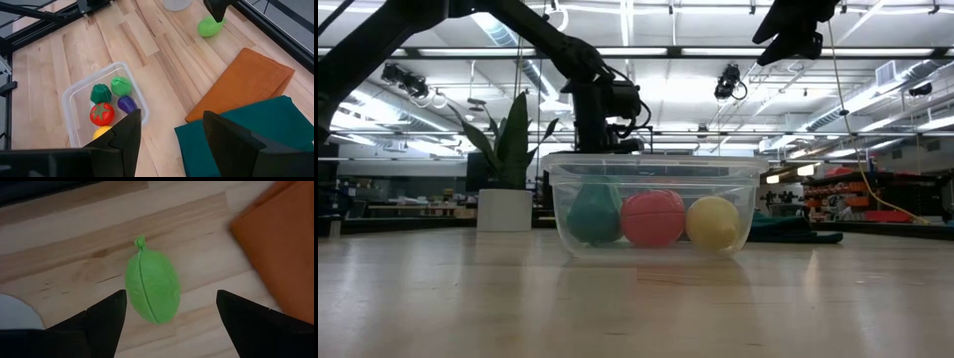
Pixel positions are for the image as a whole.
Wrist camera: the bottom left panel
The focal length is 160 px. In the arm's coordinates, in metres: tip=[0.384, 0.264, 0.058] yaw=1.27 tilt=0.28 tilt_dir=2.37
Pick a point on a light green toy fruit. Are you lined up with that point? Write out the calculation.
Light green toy fruit: at (152, 293)
Going straight down, the gripper lands at: (165, 290)
Gap right in the image ≈ -0.012 m
Gap up in the image ≈ -0.003 m
Image right, in the arm's axes = (cos(yaw), sin(yaw)) = (cos(1.27), sin(1.27)) = (0.296, 0.955)
Image up, in the arm's axes = (-sin(yaw), cos(yaw)) = (-0.955, 0.296)
Move = gap right × image right + gap up × image up = -0.012 × (0.296, 0.955) + (-0.003) × (-0.955, 0.296) = (-0.001, -0.012) m
New position = tip + move = (0.384, 0.264) + (-0.001, -0.012) = (0.383, 0.252) m
Length of the move = √((-0.001)² + (-0.012)²) = 0.012 m
Lined up (within 0.02 m)? 0.012 < 0.02, so yes
